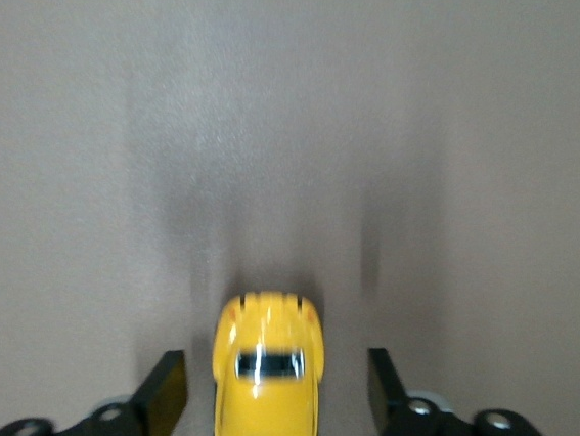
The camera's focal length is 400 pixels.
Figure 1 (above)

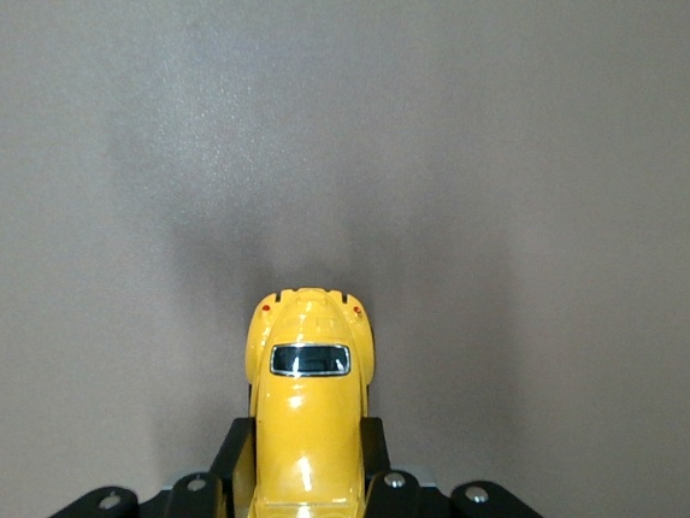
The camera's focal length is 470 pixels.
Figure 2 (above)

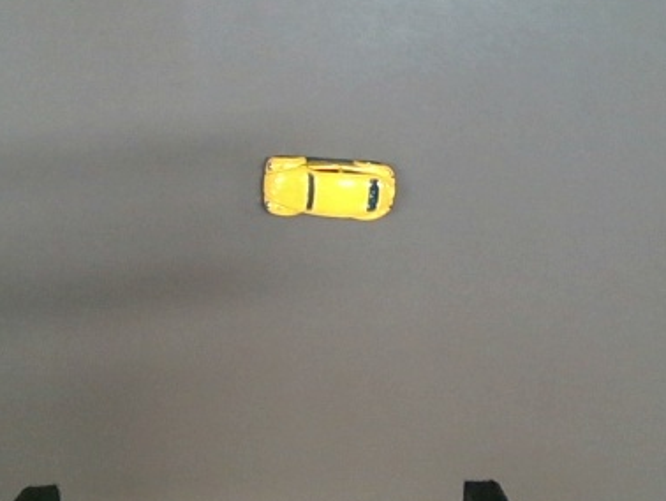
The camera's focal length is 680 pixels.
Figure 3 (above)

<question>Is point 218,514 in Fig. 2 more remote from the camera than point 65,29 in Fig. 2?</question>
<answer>Nope</answer>
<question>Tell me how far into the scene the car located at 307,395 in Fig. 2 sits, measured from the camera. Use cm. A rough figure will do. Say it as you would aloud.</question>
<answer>Fourteen centimetres</answer>
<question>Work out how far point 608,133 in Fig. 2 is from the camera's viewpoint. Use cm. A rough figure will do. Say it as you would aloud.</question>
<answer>Nineteen centimetres</answer>
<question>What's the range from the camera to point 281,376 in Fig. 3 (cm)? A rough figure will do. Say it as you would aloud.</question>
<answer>Sixty-two centimetres</answer>
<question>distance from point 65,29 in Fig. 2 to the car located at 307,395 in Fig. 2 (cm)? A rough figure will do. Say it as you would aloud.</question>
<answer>Sixteen centimetres</answer>
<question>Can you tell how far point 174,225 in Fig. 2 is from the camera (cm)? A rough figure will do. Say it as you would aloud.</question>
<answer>Eighteen centimetres</answer>
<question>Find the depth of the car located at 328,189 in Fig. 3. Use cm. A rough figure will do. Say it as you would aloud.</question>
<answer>Fifty-four centimetres</answer>
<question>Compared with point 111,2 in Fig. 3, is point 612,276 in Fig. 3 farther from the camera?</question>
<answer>Yep</answer>
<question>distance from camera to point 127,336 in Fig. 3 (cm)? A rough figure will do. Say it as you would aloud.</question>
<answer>Sixty centimetres</answer>
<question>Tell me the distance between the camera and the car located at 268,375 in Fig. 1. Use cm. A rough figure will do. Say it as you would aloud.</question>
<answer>Fourteen centimetres</answer>
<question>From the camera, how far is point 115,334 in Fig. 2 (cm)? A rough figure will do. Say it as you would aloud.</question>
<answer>Eighteen centimetres</answer>
